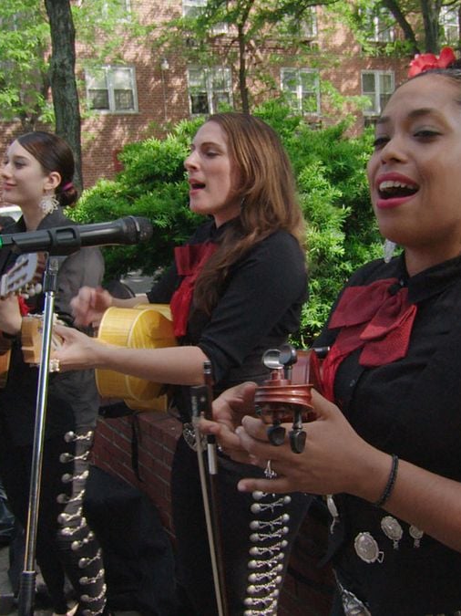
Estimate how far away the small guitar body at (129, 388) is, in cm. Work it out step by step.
Opposite edges: (141, 305), (141, 411)
Real size ≈ 36.2 cm
Apparent size = 411 - 305 = 106 px
Focal length ≈ 740 px
Depth = focal length * real size / apparent size = 740 * 36.2 / 106 = 252.7 cm
